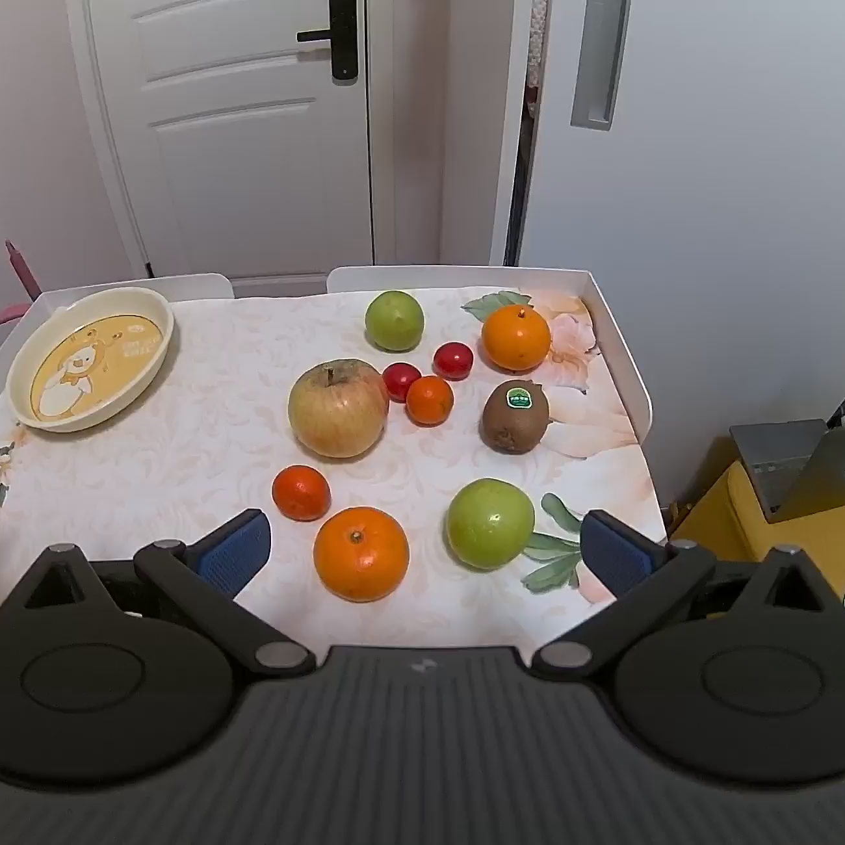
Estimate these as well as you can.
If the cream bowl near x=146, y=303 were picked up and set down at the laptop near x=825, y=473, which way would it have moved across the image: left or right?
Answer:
right
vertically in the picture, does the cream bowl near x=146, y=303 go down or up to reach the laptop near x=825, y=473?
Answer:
down
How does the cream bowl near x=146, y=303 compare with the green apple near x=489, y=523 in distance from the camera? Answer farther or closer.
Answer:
farther
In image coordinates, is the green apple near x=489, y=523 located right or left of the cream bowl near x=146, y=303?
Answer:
right
